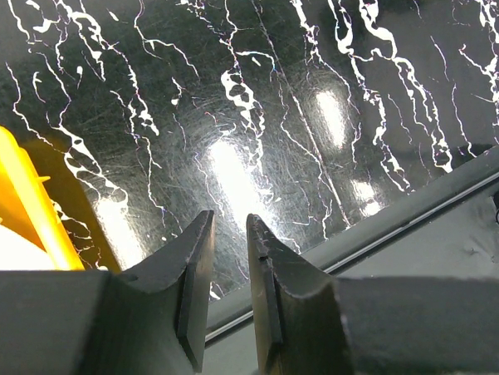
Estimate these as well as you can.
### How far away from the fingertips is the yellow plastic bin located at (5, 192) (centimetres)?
24.4 centimeters

